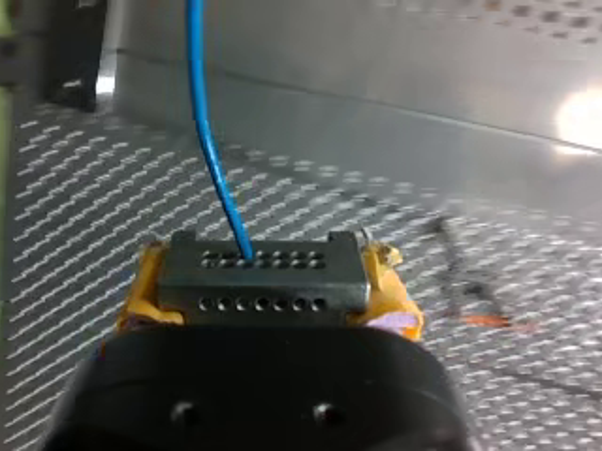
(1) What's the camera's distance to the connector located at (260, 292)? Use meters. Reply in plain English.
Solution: I'd estimate 0.112 metres.
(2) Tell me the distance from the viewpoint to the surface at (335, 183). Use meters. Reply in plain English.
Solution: Estimated at 0.449 metres.
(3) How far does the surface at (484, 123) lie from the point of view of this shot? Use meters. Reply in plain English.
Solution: Somewhere near 0.424 metres.
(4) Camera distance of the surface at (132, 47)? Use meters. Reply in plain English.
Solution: The camera is 0.431 metres from the surface at (132, 47).
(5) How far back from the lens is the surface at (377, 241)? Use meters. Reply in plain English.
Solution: I'd estimate 0.461 metres.
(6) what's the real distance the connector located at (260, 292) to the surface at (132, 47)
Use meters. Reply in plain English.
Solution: ~0.373 metres
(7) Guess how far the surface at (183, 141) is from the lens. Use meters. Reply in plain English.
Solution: I'd say 0.450 metres.
